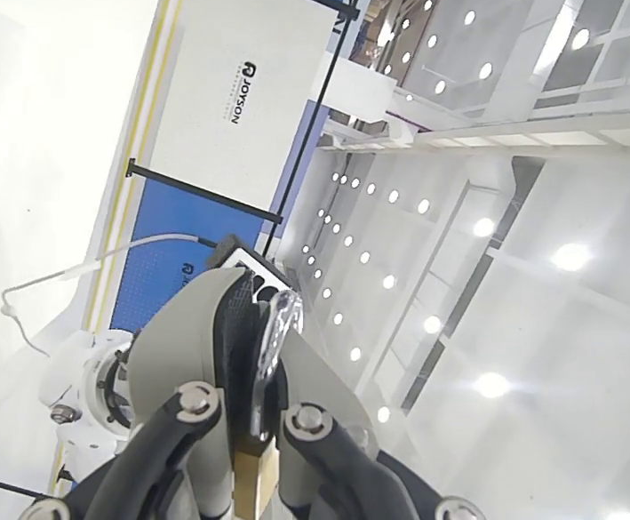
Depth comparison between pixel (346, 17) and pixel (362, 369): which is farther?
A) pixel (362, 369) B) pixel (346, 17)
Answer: A
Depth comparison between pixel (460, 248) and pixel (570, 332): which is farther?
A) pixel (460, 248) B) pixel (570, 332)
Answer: A
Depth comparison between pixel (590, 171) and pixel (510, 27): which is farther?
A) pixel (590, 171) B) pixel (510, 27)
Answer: B
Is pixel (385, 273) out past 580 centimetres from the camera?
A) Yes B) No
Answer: A
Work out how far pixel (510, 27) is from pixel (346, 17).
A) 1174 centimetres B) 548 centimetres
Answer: B
